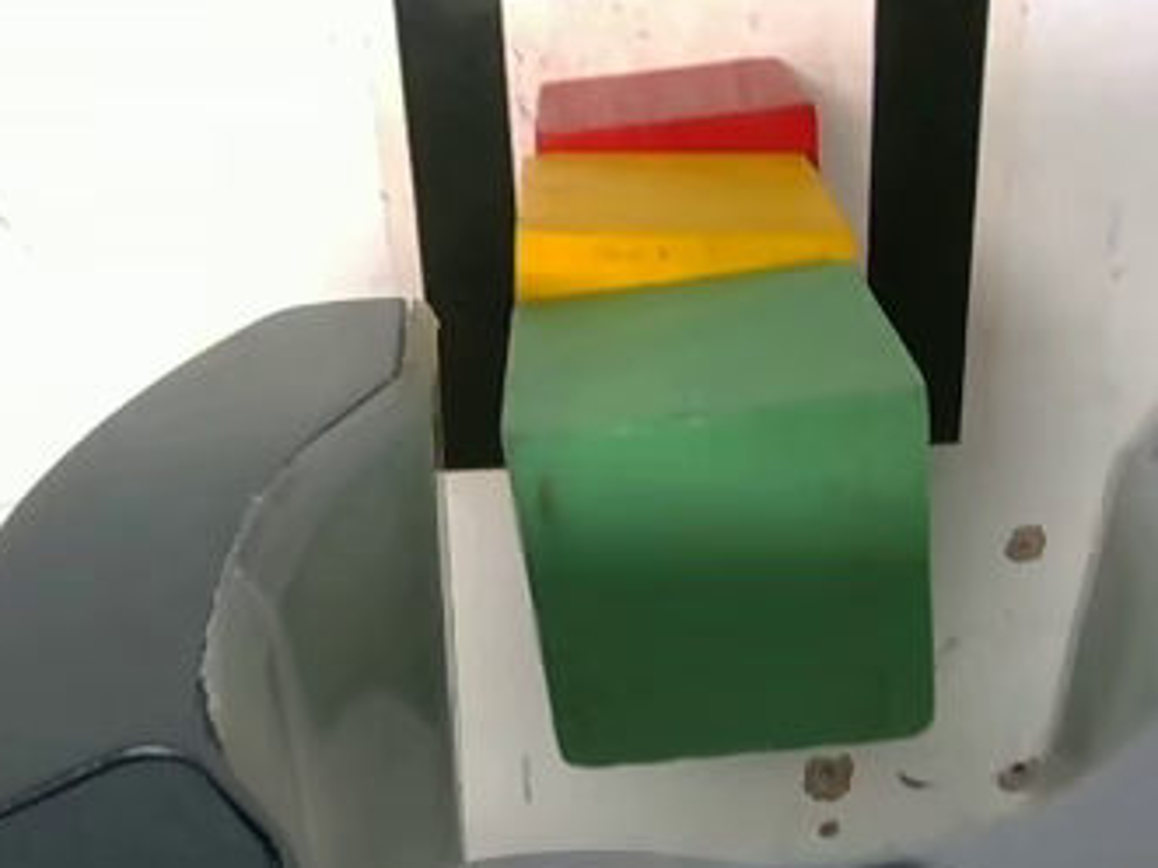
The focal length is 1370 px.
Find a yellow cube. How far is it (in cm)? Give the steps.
Pixel: (680, 225)
Edge pixels: (519, 228), (832, 194)
Apparent span = √((832 − 519)² + (228 − 194)²) = 315 px
True span ≈ 4.2 cm
Distance from the camera = focal length × true span / apparent span = 1370 × 4.2 / 315 = 18.3 cm
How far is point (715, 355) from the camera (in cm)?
14.8
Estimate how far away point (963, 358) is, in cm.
24.9
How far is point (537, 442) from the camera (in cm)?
14.0
